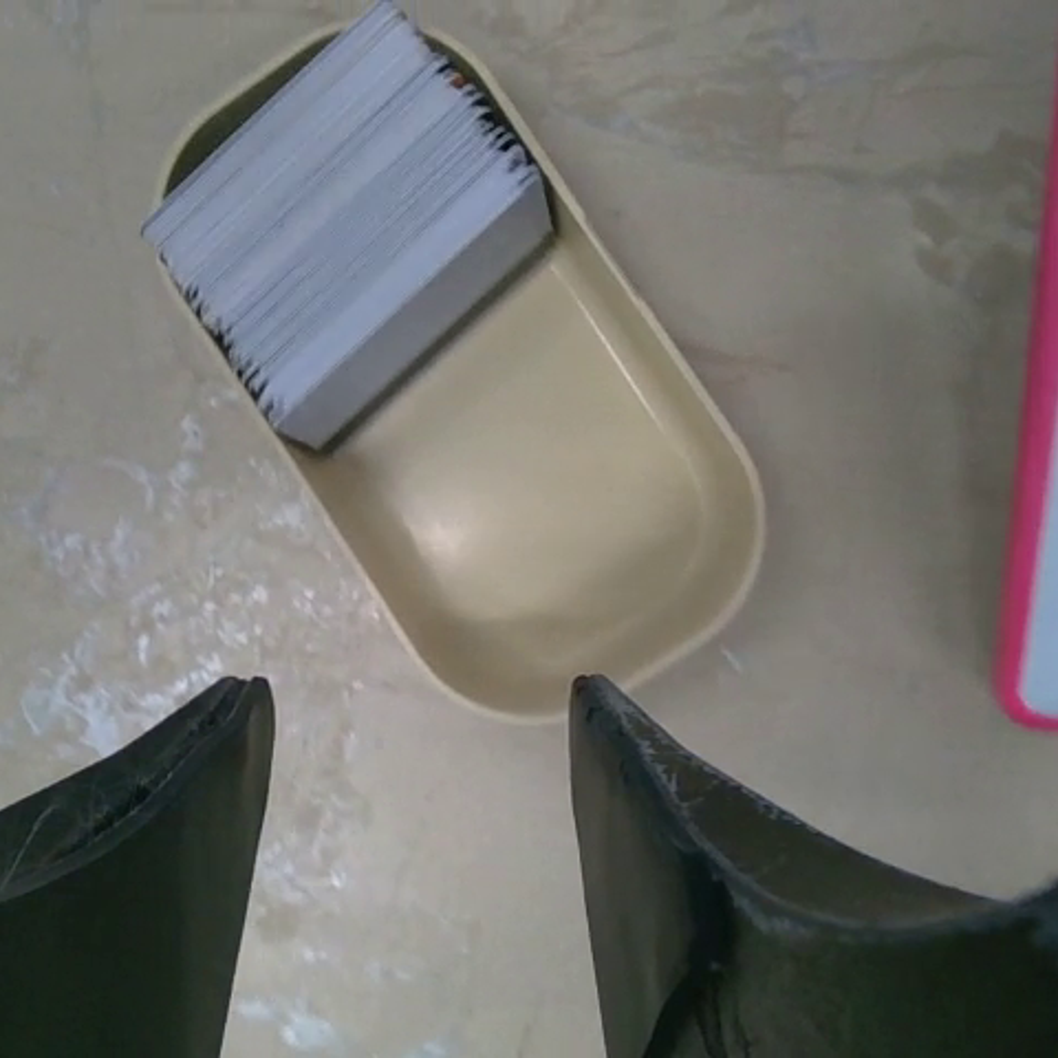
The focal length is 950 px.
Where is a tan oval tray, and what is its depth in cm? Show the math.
Location: (541, 501)
Opposite edges: (323, 503), (635, 295)
Size in the image = √((635 − 323)² + (503 − 295)²) = 375 px
Physical size ≈ 10.6 cm
Distance = focal length × physical size / size in the image = 950 × 10.6 / 375 = 26.9 cm
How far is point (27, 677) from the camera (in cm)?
30.4
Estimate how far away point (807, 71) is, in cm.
27.6
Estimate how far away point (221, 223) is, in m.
0.236
